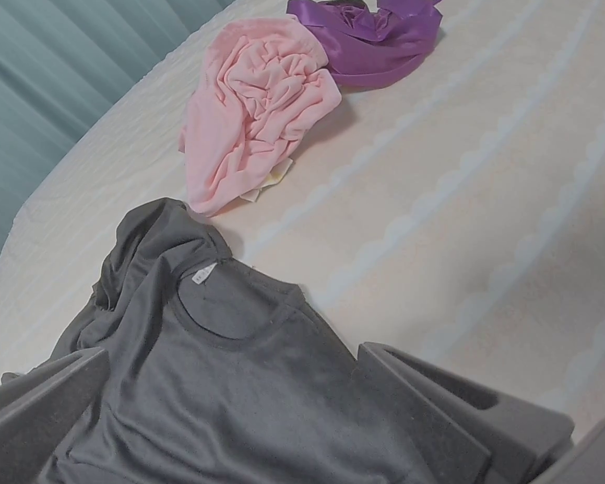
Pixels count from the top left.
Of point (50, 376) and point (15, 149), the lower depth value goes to point (50, 376).
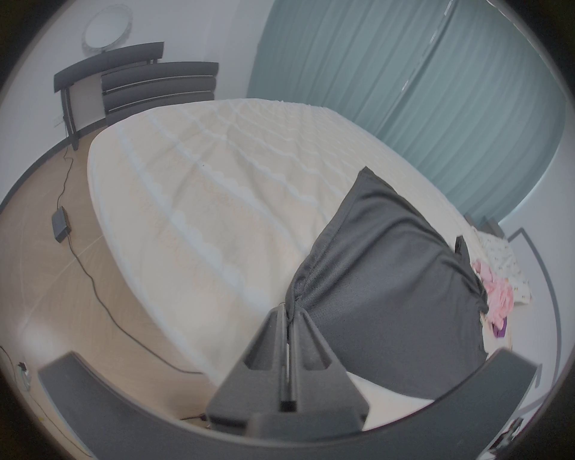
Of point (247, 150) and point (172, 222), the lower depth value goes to point (172, 222).
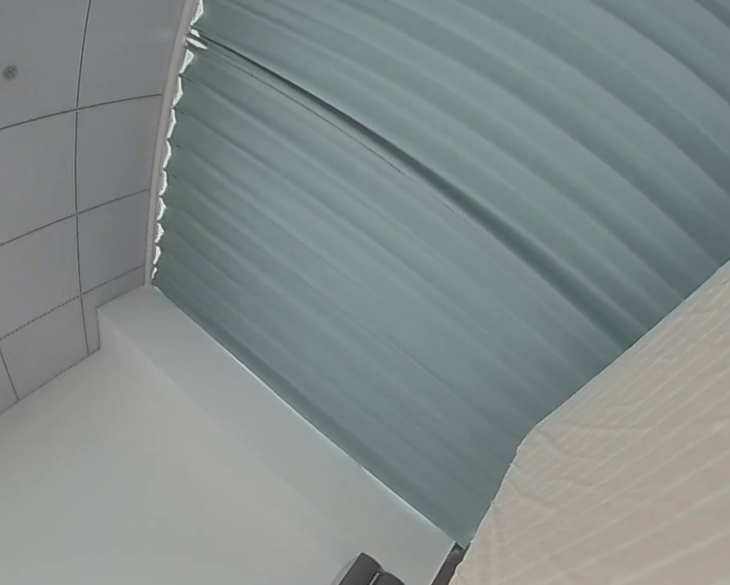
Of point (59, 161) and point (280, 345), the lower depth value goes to point (59, 161).
